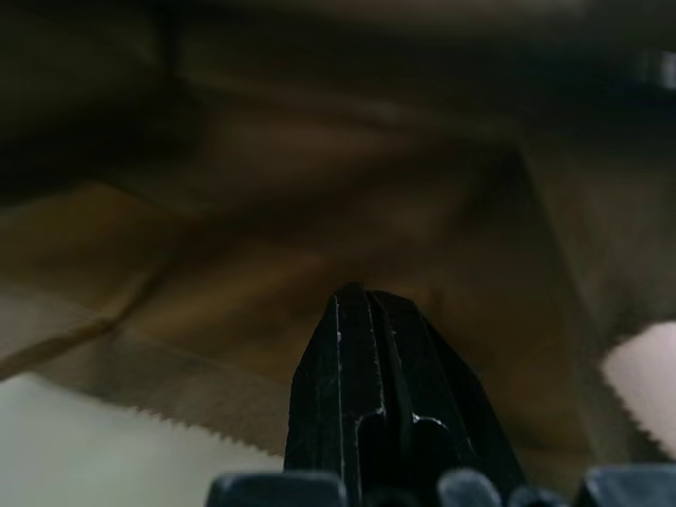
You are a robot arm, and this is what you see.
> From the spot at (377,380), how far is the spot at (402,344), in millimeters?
10 mm.
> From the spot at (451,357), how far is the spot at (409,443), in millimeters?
18 mm.
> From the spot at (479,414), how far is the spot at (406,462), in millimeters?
13 mm.
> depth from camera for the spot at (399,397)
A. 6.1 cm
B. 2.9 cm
A
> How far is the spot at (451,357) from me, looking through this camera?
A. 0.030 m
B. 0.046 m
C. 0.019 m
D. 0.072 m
D
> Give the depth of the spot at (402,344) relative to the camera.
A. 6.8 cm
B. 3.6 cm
A
